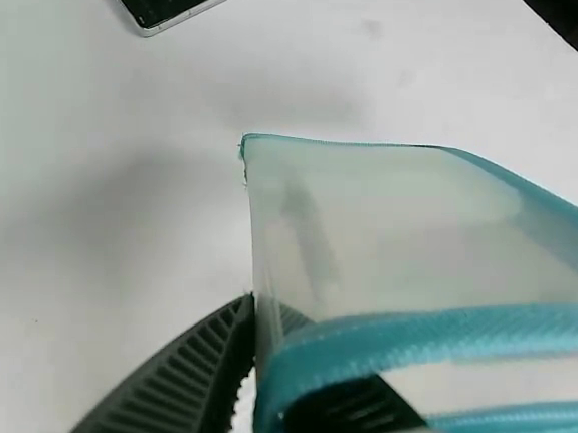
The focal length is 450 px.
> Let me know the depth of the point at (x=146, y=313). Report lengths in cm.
Roughly 31.7 cm.
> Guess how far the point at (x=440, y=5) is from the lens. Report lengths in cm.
Roughly 42.4 cm.
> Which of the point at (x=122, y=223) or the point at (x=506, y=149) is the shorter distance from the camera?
The point at (x=122, y=223).
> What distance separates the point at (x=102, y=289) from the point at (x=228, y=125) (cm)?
Roughly 15.7 cm.
